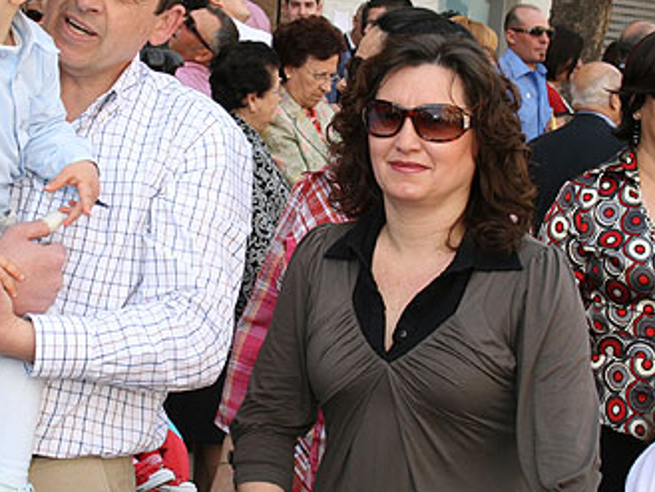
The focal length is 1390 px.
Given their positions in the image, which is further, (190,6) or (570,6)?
(570,6)

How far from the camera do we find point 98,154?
2937 mm

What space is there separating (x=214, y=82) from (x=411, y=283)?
3920mm

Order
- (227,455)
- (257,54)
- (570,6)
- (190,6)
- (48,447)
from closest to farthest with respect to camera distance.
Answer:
(48,447) < (227,455) < (257,54) < (190,6) < (570,6)

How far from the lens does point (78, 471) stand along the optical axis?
2849 millimetres

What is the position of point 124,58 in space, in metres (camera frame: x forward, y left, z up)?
(3.03, 0.45, 0.41)

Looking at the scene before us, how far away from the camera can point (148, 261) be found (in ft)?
9.34

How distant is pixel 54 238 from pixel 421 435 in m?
0.87

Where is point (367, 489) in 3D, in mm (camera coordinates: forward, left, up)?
(3003, -85, -521)

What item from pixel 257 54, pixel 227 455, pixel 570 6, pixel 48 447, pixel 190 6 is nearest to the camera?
pixel 48 447

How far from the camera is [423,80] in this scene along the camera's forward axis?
3.07 m

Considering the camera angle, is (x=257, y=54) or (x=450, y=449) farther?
(x=257, y=54)

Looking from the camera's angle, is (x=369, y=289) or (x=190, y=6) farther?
(x=190, y=6)

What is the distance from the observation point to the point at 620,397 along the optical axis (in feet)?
15.4

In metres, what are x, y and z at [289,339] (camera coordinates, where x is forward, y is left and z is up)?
(3.15, 0.09, -0.21)

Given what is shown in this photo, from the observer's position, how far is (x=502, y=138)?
306cm

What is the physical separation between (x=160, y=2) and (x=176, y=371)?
0.86 meters

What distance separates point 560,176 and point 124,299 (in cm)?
293

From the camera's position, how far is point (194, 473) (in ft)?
23.6

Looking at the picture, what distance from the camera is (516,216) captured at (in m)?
3.06

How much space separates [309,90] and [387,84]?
4738 millimetres

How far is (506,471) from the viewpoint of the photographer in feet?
9.87

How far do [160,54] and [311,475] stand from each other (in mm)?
3095
